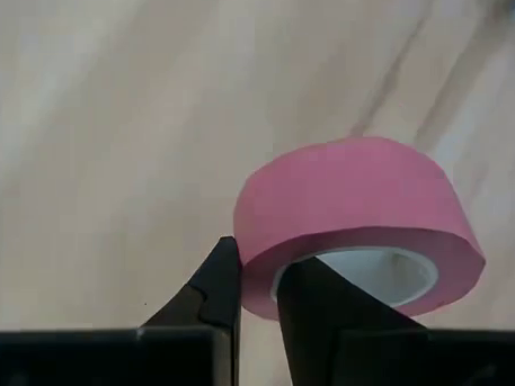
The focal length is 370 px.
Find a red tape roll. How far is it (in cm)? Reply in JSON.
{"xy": [349, 202], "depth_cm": 7.7}
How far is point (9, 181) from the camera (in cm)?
23.3
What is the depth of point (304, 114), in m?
0.279
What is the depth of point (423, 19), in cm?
30.6
